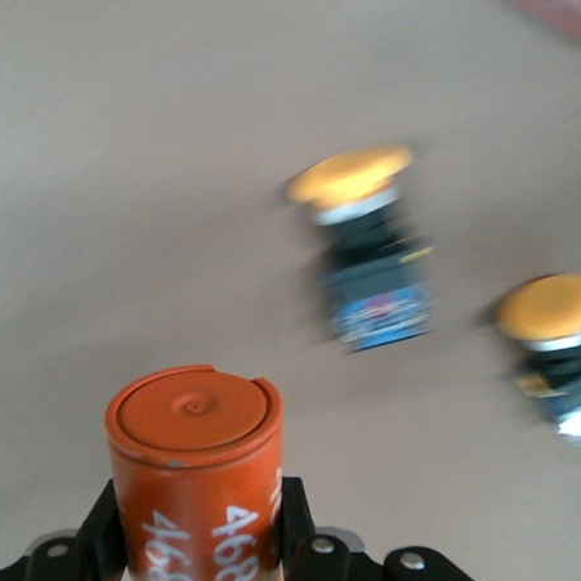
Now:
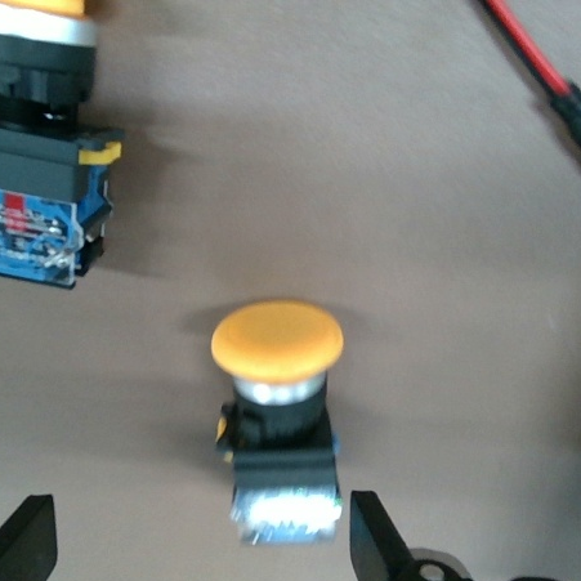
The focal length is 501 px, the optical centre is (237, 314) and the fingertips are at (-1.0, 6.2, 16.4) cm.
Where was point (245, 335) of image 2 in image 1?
[535, 312]
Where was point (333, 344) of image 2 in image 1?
out of view
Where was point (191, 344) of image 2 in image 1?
[479, 335]
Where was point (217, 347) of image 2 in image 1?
[513, 327]
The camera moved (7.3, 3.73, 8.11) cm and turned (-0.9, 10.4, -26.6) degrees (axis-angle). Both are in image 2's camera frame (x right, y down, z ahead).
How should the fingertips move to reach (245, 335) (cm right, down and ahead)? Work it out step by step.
Match in image 1: (535, 312)
Lens distortion: small
With the camera's turn undone = (535, 312) rotated by (0.9, -10.4, 26.6) degrees = (400, 408)
Shift in x = 400 - 245 = 155 px
Pixels from centre = 400 - 237 = 163 px
Depth = (focal length * move right - pixels from centre * move ahead) / shift = (501 * 7.3 - 163 * 8.11) / 155 = (3657.3 - 1321.93) / 155 = 2335.37 / 155 = 15.1 cm
Right of the camera = (x - centre x) * depth / focal length = (245 - 237) * 15.1 / 501 = 0.2 cm
Down from the camera = (y - centre y) * depth / focal length = (335 - 314) * 15.1 / 501 = 0.6 cm
Offset = (right, down, depth) - fingertips = (0.2, 0.6, 15.1) - (-1.0, 6.2, 16.4) = (1.2, -5.6, -1.3) cm
Between the fingers? no
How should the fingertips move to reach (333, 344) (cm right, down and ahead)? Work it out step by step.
Match in image 1: out of view, so can't triangulate
Depth by eye ≈ 14.8 cm
Right of the camera = (x - centre x) * depth / focal length = (333 - 237) * 14.8 / 501 = 2.8 cm
Down from the camera = (y - centre y) * depth / focal length = (344 - 314) * 14.8 / 501 = 0.9 cm
Offset = (right, down, depth) - fingertips = (2.8, 0.9, 14.8) - (-1.0, 6.2, 16.4) = (3.8, -5.3, -1.6) cm
Between the fingers? no
